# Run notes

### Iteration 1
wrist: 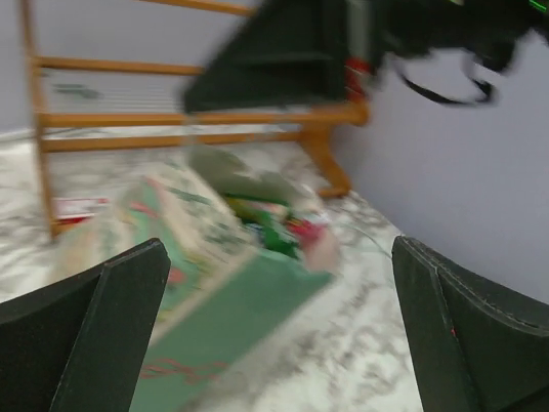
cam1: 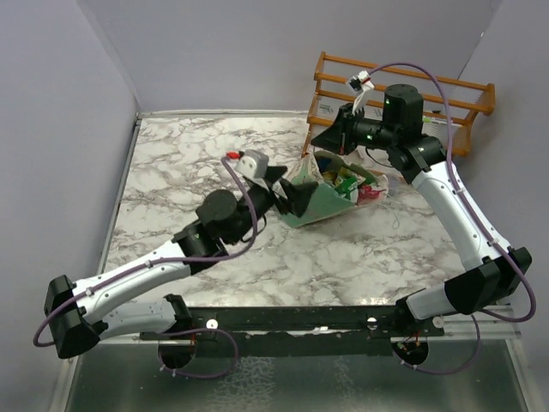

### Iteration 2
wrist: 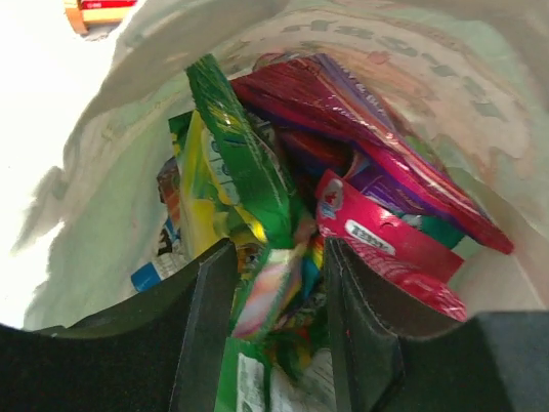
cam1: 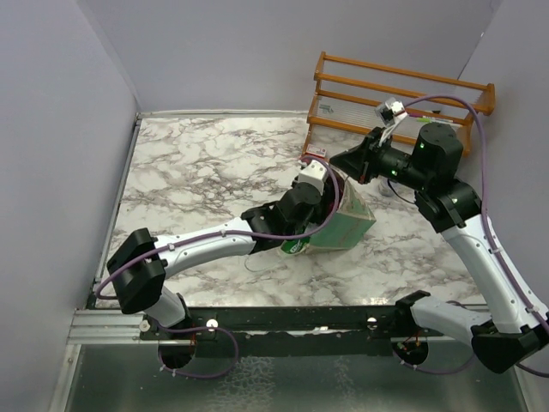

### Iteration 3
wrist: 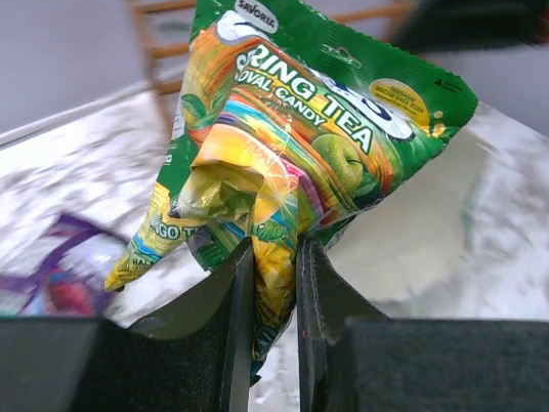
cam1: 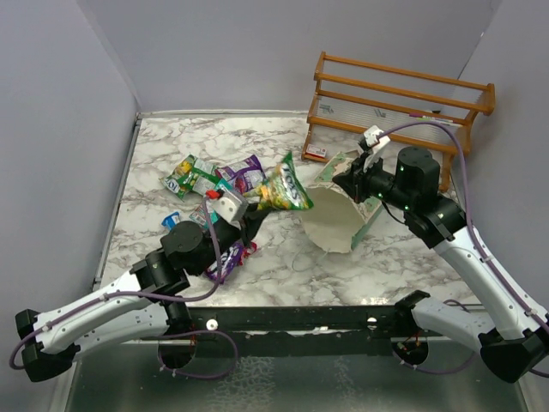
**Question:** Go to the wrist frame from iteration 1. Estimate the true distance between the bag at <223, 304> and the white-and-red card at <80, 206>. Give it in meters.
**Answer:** I get 0.349 m.

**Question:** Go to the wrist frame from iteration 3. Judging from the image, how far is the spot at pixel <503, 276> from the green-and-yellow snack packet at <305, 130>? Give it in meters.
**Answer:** That's roughly 0.452 m.

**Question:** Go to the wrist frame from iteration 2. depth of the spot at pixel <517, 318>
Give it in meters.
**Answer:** Its depth is about 0.032 m.

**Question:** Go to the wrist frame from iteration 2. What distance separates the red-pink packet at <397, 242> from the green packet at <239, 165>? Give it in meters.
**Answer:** Somewhere around 0.070 m.

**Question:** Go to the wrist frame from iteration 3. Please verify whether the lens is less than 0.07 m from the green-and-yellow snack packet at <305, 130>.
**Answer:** No

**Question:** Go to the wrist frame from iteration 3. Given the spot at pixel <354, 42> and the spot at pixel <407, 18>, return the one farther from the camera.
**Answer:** The spot at pixel <407, 18> is the more distant one.

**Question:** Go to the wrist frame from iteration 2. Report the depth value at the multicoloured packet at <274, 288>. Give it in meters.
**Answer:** Close to 0.149 m.

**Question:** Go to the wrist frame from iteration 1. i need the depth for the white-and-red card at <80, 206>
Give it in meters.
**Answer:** About 0.543 m.

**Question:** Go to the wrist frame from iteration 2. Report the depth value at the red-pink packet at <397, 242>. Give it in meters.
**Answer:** Roughly 0.159 m.

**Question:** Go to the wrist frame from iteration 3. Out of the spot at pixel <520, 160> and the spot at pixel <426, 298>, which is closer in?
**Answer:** The spot at pixel <426, 298> is closer to the camera.

